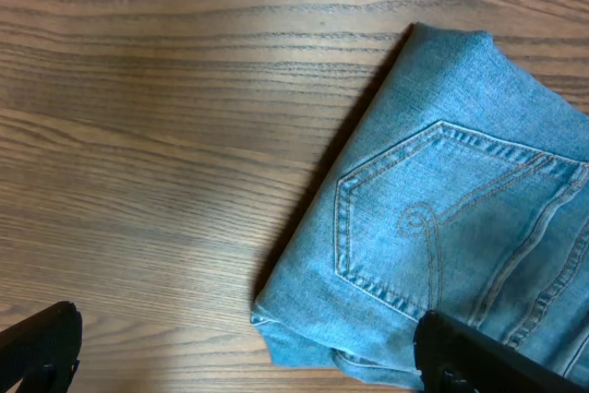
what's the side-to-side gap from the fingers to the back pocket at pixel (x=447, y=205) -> My estimate is 12.3cm right.
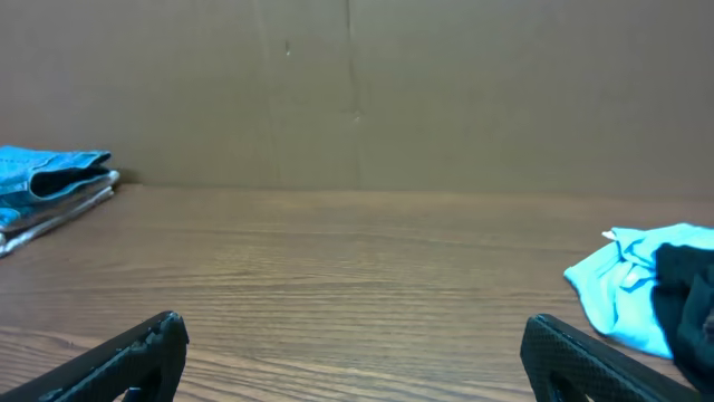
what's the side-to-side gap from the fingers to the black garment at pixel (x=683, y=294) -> My estimate is 30.5cm right.
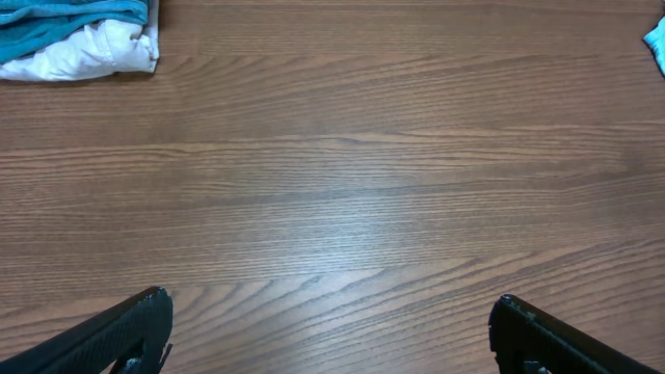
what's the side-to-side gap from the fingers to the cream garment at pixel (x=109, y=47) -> My estimate is 24.0cm left.
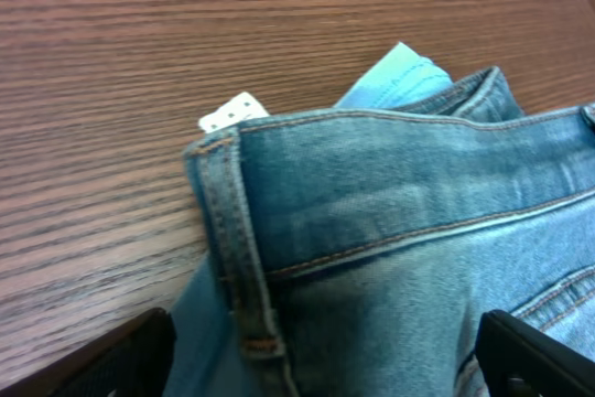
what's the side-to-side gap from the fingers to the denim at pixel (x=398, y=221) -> My estimate is 1.8cm right.
